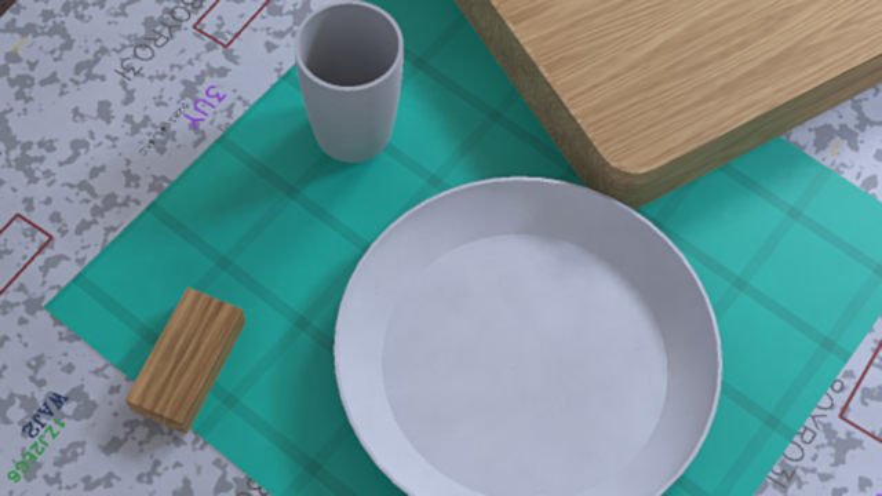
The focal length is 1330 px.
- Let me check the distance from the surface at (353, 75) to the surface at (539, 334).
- 6 inches
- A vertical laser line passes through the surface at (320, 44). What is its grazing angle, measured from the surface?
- 3°
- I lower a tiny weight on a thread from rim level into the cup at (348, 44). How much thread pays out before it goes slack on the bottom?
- 3 inches
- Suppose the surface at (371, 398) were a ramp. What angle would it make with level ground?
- 36°
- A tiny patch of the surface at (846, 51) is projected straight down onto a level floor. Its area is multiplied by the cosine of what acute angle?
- 0°
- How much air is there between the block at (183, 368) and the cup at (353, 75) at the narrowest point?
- 4 inches
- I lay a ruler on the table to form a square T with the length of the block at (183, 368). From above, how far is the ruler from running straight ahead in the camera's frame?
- 67°
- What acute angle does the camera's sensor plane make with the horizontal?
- 26°
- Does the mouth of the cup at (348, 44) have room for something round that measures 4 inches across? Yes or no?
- no
